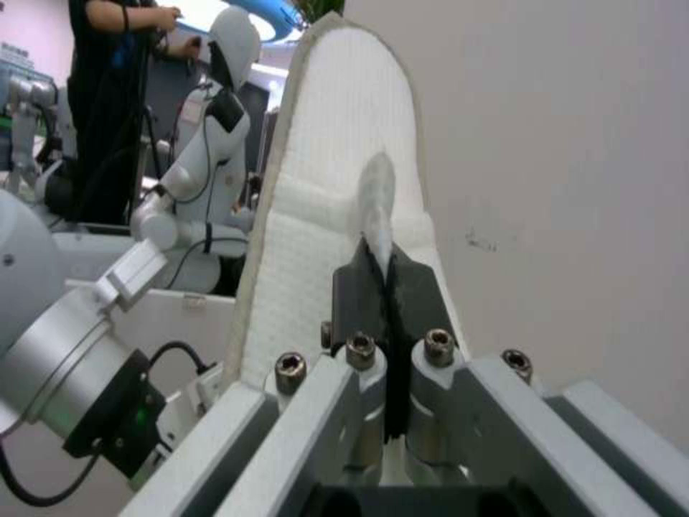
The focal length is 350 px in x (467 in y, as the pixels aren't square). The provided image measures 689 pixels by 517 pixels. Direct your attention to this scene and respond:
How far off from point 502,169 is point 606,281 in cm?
42.4

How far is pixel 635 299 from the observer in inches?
33.25

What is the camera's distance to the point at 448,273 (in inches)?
52.04

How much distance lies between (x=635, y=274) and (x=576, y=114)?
0.382 metres

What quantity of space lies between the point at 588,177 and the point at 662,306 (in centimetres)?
30.5

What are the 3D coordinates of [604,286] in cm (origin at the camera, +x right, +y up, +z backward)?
(66.7, -4.9, -90.0)

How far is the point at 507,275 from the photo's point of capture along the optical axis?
3.706 feet

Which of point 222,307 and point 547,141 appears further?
point 547,141

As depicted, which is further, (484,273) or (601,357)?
(484,273)

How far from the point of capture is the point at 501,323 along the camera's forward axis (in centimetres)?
112.8

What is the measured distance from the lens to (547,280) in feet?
3.354

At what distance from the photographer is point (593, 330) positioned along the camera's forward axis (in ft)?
2.983

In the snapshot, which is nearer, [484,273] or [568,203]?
[568,203]

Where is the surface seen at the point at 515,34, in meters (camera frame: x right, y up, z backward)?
(0.587, 0.595, -1.209)

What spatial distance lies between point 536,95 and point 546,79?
0.143 feet

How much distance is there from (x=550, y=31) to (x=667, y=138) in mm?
443

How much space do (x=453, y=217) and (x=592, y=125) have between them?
0.489 metres

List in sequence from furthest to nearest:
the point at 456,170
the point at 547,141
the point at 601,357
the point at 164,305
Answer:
the point at 456,170, the point at 547,141, the point at 601,357, the point at 164,305

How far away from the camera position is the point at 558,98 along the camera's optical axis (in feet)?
3.474

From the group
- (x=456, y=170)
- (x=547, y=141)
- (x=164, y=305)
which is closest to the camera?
(x=164, y=305)

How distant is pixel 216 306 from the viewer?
0.782 metres

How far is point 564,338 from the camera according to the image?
0.965 metres

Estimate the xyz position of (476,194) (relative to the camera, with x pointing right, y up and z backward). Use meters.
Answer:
(0.469, 0.183, -1.269)
